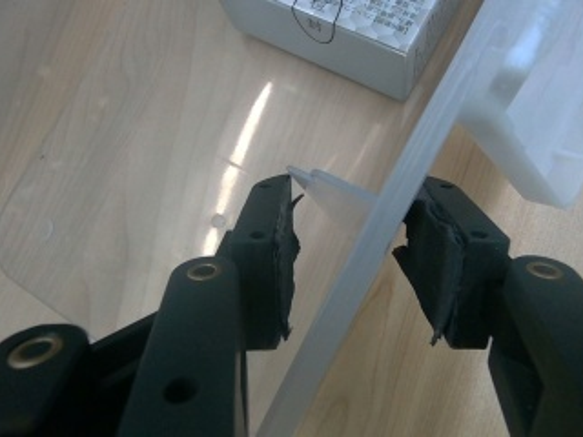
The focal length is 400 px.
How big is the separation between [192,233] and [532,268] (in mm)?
143

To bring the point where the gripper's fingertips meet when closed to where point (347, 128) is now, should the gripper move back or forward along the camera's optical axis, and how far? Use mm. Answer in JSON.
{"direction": "forward", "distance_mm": 62}

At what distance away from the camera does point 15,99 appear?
21.8cm

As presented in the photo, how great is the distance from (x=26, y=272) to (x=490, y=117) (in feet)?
0.694

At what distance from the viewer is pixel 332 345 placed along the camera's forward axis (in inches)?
2.57

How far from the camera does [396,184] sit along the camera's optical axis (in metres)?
0.064

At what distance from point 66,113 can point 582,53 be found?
0.219 metres

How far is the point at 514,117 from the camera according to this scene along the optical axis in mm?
74

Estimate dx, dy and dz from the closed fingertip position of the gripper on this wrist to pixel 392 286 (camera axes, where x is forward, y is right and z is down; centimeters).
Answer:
(4.7, 2.6, 3.2)

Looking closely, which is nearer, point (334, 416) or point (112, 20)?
point (334, 416)

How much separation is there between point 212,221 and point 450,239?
0.124 meters

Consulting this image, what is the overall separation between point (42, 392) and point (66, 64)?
0.209 meters

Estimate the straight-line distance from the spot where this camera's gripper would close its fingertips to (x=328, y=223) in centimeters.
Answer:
5.7

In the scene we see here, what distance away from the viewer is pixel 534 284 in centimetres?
6.1

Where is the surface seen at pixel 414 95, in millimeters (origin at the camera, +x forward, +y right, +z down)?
(164, 52, -52)

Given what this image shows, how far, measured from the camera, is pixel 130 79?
0.661ft

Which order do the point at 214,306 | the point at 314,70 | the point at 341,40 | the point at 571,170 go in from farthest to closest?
the point at 314,70
the point at 341,40
the point at 571,170
the point at 214,306

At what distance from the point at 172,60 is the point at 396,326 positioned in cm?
16.1

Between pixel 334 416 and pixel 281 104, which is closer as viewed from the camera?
pixel 334 416

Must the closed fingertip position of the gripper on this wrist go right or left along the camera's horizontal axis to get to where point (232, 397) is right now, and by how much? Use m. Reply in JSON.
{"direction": "left", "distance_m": 0.021}

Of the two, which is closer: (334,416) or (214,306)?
(214,306)

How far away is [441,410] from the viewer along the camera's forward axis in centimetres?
14.2

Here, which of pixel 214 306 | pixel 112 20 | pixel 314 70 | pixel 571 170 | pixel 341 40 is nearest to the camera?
pixel 214 306

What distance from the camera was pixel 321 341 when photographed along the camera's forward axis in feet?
0.215

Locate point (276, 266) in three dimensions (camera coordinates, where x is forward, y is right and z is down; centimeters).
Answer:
(7.1, -0.3, 0.9)

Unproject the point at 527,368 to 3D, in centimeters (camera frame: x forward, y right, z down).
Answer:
(5.9, 3.7, 2.4)

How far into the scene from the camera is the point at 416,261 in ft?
0.289
